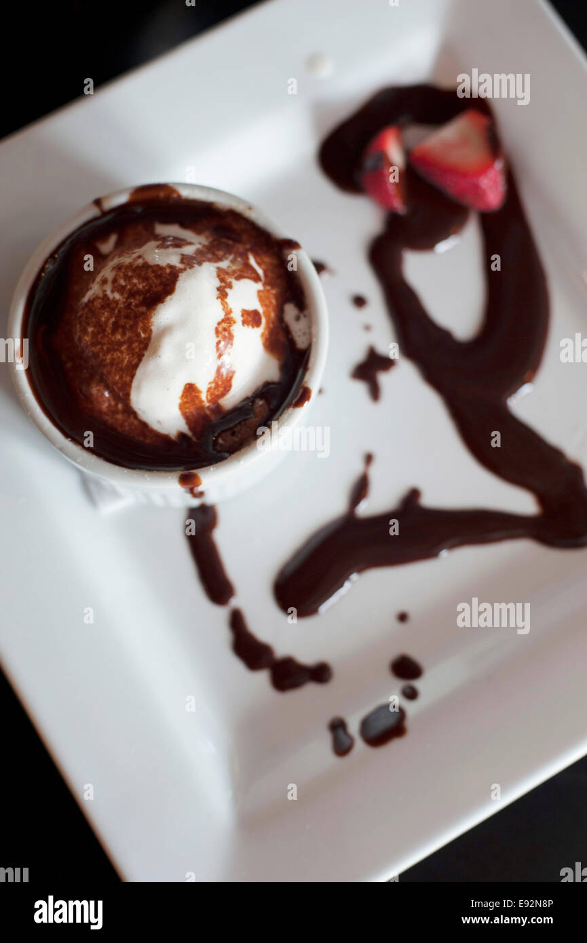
<question>Before I do anything, I need to know how wide the scoop of vanilla ice cream at (x=195, y=331) is.</question>
<answer>Edge to edge, the scoop of vanilla ice cream at (x=195, y=331) spans 5.4cm.</answer>
<question>How much jaw opening does the sliced strawberry at (x=464, y=161) require?</question>
<answer>Width-wise, the sliced strawberry at (x=464, y=161) comes in at 2.5cm.</answer>
<question>4cm of clearance, enough for the white ramekin at (x=212, y=474)?</question>
<answer>No.</answer>
<question>What gripper opening do I need for the chocolate dessert at (x=165, y=332)?</question>
<answer>The chocolate dessert at (x=165, y=332) has a width of 7.6cm.</answer>
<question>How far do you reckon the sliced strawberry at (x=464, y=161) is from the chocolate dessert at (x=165, y=332)?</question>
<answer>As the crow flies, the sliced strawberry at (x=464, y=161) to the chocolate dessert at (x=165, y=332) is 12.7cm.</answer>
